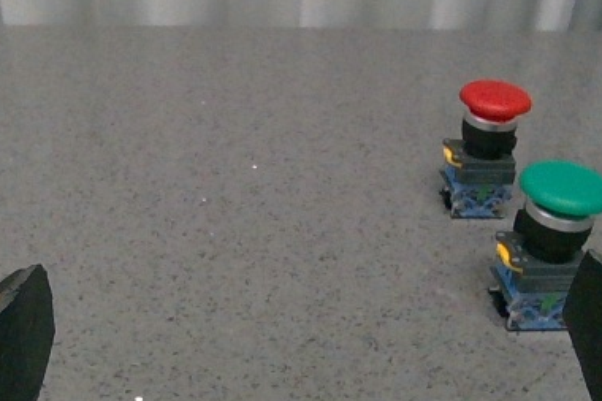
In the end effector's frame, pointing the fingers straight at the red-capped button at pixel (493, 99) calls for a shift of 12.9 centimeters to the right and 8.0 centimeters down.
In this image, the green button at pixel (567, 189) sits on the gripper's right.
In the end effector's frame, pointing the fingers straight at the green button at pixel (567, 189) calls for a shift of 13.1 centimeters to the right and 8.1 centimeters down.
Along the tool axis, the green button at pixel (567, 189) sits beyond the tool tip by 14.7 centimeters.
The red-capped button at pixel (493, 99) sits 34.5 centimeters from the camera.
